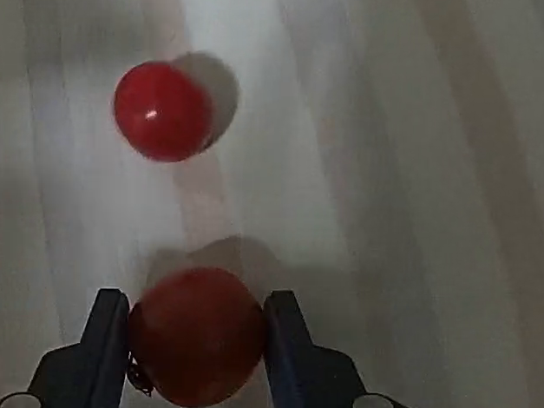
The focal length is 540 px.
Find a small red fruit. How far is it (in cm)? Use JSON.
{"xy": [161, 109], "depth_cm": 13.0}
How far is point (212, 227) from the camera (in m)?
0.141
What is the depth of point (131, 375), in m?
0.117
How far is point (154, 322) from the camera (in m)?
0.114
